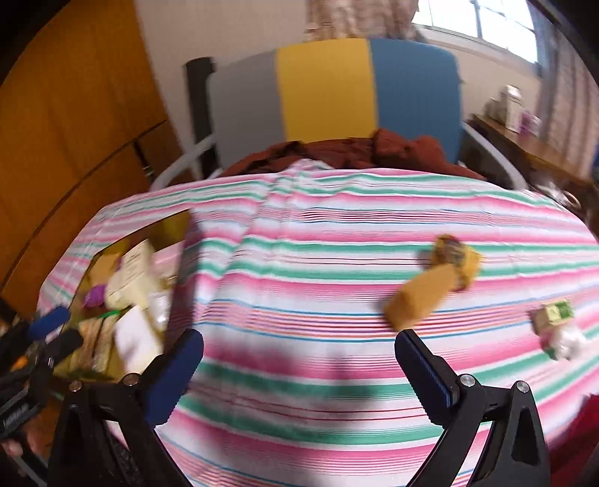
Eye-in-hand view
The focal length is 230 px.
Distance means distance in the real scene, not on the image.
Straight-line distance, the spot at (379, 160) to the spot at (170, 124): 1.391 m.
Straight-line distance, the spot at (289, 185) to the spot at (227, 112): 0.776 m.
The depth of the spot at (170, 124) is 1.166 m.
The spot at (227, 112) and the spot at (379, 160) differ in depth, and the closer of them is the spot at (379, 160).
